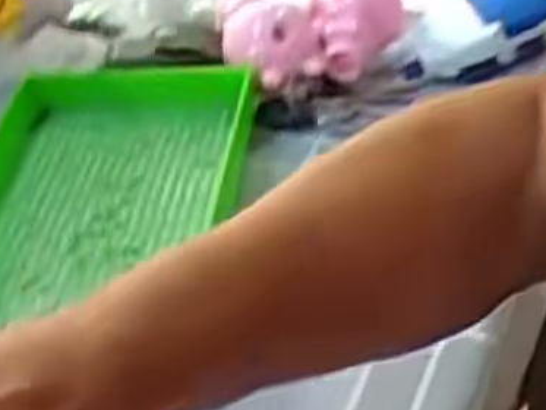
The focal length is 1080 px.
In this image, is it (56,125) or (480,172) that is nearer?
(480,172)

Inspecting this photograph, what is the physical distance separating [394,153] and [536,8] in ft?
1.090

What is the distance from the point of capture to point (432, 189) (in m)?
0.371

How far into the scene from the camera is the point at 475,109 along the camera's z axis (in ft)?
1.252

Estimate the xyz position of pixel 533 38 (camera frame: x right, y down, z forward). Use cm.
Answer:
(16.3, -10.4, 67.2)

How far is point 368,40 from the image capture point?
0.691 metres

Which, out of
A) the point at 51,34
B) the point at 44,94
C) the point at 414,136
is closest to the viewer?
the point at 414,136

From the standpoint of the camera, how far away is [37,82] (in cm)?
67.5

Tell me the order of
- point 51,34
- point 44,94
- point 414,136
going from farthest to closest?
point 51,34 > point 44,94 > point 414,136

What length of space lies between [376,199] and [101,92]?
0.360m

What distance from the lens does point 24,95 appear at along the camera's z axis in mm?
673

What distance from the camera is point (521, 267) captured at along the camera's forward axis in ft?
1.289

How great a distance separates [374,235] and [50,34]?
0.451 m

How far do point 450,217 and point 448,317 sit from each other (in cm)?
4.1

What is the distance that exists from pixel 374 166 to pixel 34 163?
384mm

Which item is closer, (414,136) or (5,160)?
(414,136)

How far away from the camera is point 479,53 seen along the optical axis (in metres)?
0.675

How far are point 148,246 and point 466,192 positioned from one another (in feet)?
0.907

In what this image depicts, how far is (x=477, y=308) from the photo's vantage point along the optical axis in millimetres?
399

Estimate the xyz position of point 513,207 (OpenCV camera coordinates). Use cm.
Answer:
(8.5, 0.1, 38.1)

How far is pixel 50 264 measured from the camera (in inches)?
22.75

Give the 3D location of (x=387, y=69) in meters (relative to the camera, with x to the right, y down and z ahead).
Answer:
(0.074, -0.088, 0.698)

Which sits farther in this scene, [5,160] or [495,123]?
[5,160]
